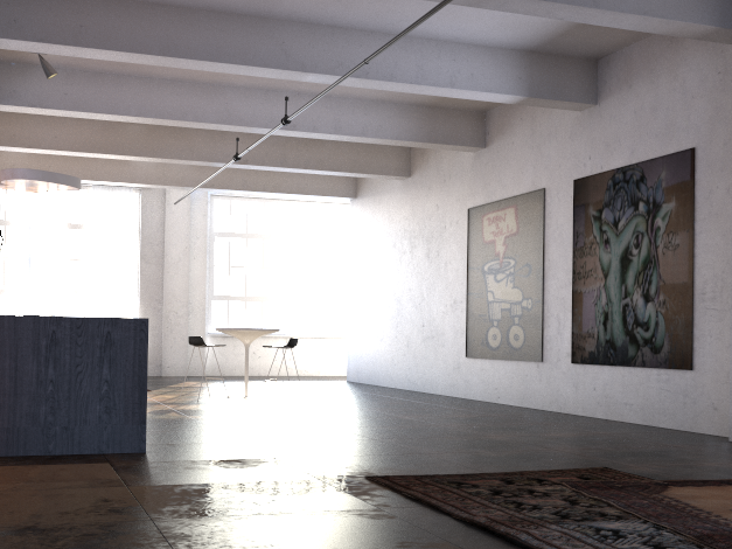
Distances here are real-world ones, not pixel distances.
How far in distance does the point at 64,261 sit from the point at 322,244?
5.33m

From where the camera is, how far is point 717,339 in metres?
9.27

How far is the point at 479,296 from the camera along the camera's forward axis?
14.2 meters

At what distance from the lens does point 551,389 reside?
1217cm

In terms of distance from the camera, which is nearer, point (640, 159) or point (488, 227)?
point (640, 159)

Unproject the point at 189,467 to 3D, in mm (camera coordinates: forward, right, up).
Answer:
(6610, -1120, -1232)

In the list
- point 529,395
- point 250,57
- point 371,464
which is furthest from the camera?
point 529,395

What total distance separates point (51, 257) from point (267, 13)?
11.7m

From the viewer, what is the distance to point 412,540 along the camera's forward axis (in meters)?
4.29

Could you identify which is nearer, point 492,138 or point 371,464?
point 371,464

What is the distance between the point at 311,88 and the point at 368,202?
5.94 m

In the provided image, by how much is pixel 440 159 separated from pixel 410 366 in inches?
133

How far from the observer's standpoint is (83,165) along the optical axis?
59.4ft

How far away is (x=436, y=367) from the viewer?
15.6 metres

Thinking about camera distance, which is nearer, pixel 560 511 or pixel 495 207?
pixel 560 511

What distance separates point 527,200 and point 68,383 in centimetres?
719

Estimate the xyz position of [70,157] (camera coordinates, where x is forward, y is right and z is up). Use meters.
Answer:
(18.07, -5.03, 1.99)

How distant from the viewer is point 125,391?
7425 millimetres

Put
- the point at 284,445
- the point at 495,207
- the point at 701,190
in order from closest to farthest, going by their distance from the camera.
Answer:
1. the point at 284,445
2. the point at 701,190
3. the point at 495,207

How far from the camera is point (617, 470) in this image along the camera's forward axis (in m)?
6.56

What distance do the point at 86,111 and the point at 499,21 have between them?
5215mm

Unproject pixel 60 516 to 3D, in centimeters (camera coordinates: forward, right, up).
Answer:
(480, -141, -112)

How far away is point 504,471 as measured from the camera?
6.56 meters
